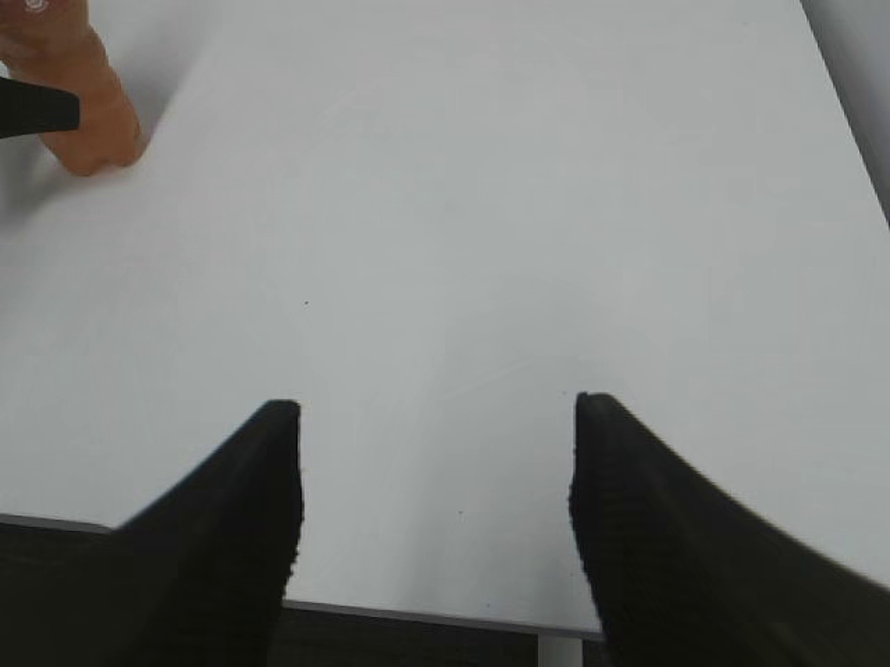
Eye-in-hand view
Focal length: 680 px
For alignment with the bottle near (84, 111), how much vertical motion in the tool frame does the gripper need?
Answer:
Up 0.8 cm
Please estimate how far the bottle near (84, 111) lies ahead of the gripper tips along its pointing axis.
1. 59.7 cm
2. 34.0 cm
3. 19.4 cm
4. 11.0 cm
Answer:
2
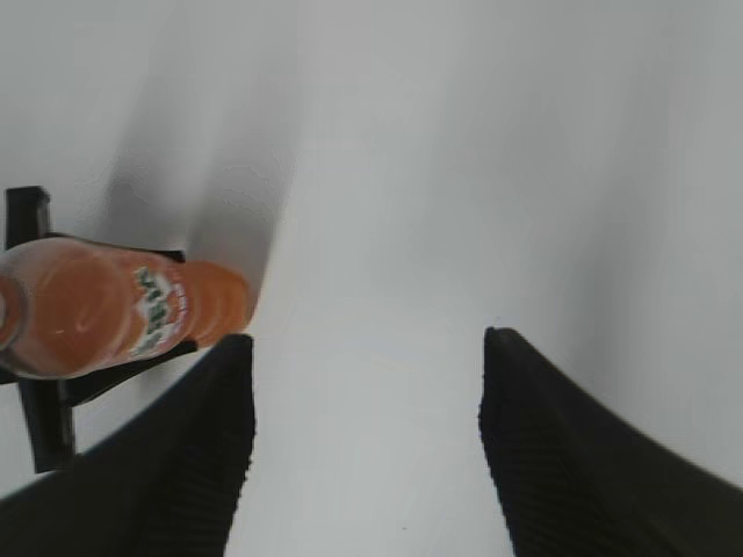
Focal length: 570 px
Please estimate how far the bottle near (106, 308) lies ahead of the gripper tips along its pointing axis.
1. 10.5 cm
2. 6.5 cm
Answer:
1
